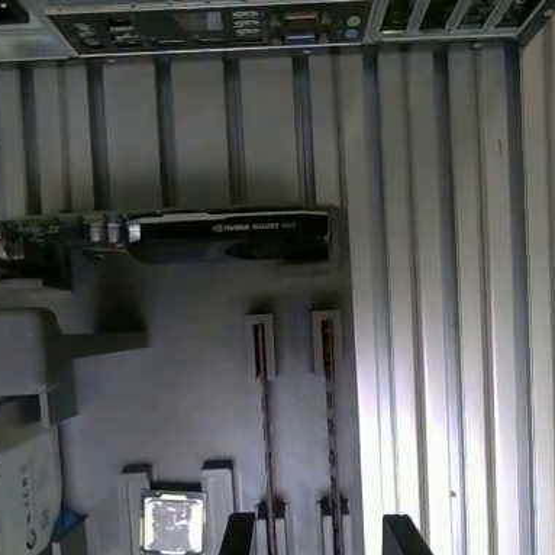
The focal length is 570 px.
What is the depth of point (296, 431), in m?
0.327
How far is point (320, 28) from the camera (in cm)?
28.7
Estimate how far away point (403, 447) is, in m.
0.330
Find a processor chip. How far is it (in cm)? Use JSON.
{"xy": [171, 515], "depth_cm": 32.0}
